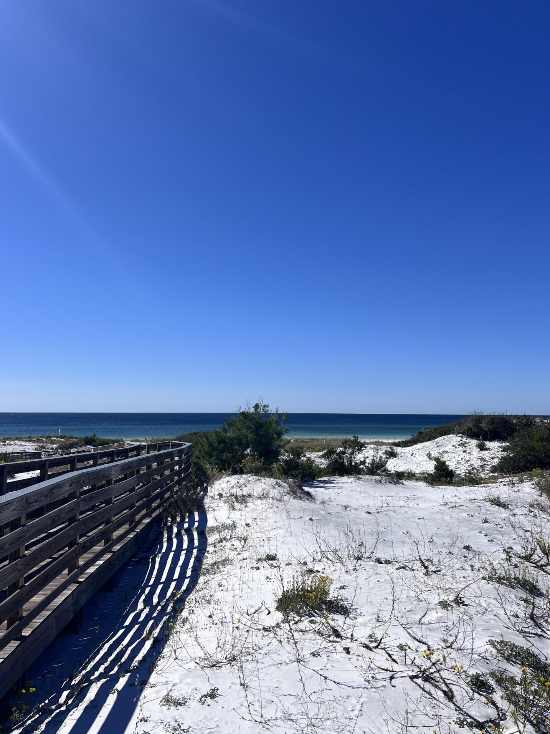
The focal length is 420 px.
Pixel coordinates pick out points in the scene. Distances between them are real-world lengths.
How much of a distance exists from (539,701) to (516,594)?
2.21 meters

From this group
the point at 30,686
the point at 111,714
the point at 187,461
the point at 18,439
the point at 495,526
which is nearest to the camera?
the point at 111,714

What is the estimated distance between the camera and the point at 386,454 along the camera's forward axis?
24.2m

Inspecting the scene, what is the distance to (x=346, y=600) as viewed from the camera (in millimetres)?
5051

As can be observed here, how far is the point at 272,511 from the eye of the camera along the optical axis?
9503mm

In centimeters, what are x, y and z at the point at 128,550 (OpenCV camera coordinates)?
(-244, 308, 705)

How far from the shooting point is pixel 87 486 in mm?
5391

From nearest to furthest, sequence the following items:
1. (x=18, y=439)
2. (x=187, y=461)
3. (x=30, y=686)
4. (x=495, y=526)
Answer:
(x=30, y=686), (x=495, y=526), (x=187, y=461), (x=18, y=439)

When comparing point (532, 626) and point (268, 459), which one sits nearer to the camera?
point (532, 626)

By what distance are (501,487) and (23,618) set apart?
13.0 metres

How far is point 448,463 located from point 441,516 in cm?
1303

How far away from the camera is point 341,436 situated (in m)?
57.9

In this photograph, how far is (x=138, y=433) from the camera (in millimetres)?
59151

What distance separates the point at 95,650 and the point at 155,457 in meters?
4.47

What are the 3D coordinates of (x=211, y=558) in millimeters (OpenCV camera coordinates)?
(-1090, 3289, 7238)

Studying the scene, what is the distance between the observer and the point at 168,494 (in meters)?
11.1

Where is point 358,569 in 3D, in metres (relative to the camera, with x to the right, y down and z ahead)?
(1.19, 2.91, 6.07)

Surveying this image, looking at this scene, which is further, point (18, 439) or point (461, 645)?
point (18, 439)

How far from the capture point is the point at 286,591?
514 centimetres

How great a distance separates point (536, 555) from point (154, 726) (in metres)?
5.92

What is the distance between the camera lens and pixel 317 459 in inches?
857

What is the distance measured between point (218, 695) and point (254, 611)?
1.46 metres

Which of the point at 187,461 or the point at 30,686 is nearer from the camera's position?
the point at 30,686
